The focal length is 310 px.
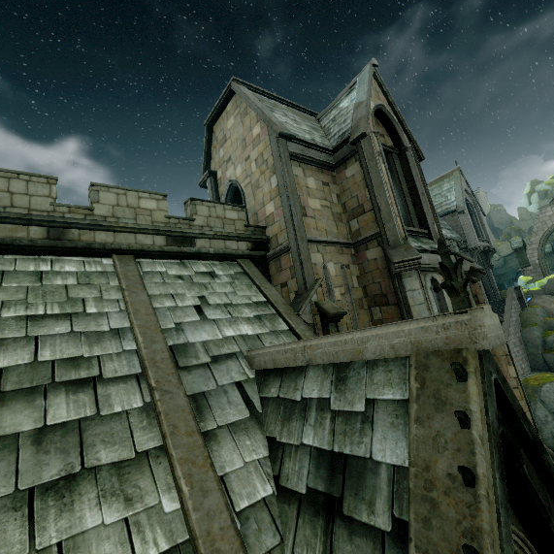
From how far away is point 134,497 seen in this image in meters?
4.36

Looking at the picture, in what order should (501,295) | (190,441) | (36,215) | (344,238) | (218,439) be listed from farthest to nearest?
(501,295)
(344,238)
(36,215)
(218,439)
(190,441)

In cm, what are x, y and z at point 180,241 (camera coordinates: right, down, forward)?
(-317, -121, 1016)

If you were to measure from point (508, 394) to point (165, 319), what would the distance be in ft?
21.8

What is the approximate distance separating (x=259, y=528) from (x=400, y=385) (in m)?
2.91

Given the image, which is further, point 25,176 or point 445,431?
point 25,176

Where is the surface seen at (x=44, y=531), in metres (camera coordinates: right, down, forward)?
(-2.78, 3.02, 3.78)

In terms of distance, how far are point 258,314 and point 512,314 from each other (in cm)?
2787

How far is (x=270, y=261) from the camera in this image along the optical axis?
12.2m

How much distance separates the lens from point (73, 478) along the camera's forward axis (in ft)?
14.1

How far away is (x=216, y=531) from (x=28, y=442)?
9.60 ft

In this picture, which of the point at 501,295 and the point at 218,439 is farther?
the point at 501,295

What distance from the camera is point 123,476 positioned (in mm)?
4527

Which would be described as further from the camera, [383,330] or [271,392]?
[271,392]

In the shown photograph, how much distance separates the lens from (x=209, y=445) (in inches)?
210

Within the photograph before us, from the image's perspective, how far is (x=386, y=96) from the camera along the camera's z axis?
548 inches

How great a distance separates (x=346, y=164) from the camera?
41.9ft

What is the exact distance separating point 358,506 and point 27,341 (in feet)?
20.3

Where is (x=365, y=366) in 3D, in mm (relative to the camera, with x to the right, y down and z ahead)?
(1310, 1316, 4686)

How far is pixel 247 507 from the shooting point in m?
4.75

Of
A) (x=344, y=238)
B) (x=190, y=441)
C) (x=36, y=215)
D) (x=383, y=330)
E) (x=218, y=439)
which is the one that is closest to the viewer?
(x=383, y=330)

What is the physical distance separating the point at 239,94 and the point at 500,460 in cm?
1485

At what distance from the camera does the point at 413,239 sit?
39.5ft
